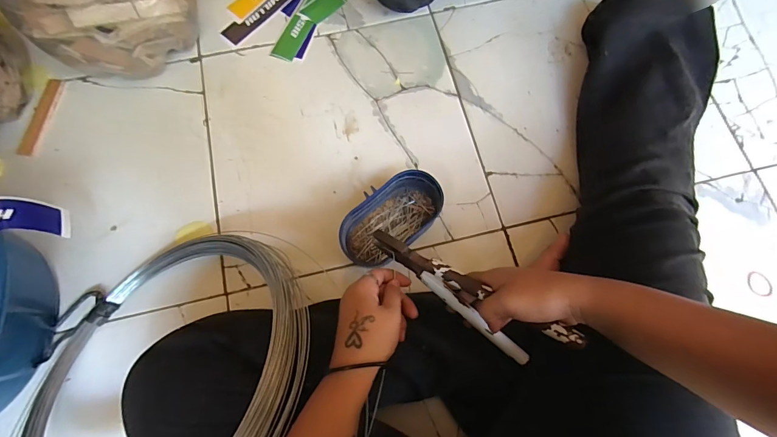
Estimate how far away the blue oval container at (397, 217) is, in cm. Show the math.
Endpoints: (347, 256), (434, 177)
True span ≈ 16.6 cm
Span in the image = √((434 - 347)² + (256 - 177)²) = 118 px
Focal length ≈ 370 px
Distance from the camera = focal length · true span / span in the image = 370 · 16.6 / 118 = 52.1 cm
